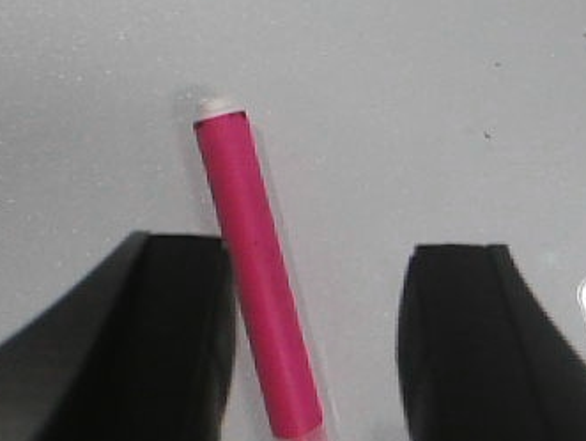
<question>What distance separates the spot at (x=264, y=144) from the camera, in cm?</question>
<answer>Close to 25.7 cm.</answer>
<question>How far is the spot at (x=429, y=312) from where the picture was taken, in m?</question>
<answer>I'd say 0.100 m.</answer>
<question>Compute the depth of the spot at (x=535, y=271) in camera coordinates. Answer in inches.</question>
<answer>10.3 in from the camera.</answer>
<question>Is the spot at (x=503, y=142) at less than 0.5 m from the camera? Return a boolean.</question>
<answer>True</answer>
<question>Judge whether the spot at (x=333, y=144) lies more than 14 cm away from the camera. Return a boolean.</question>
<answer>True</answer>
